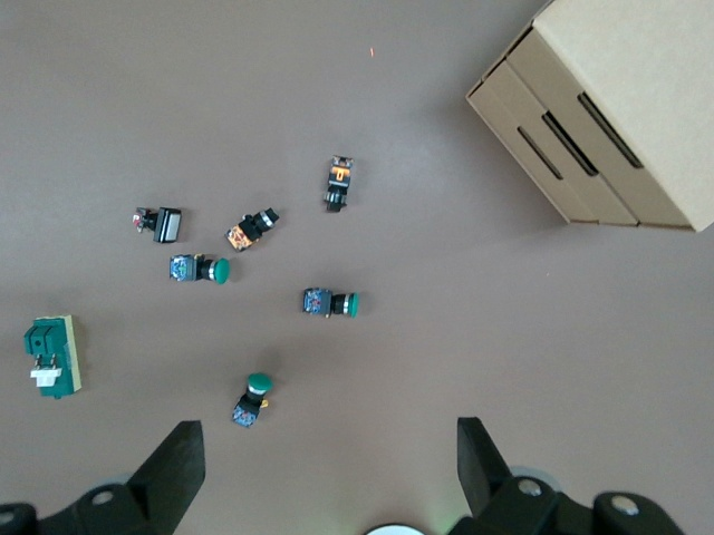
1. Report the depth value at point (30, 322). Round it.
Approx. 66 centimeters.
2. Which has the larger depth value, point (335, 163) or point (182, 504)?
Point (335, 163).
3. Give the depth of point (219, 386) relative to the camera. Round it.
Approx. 68 centimeters.
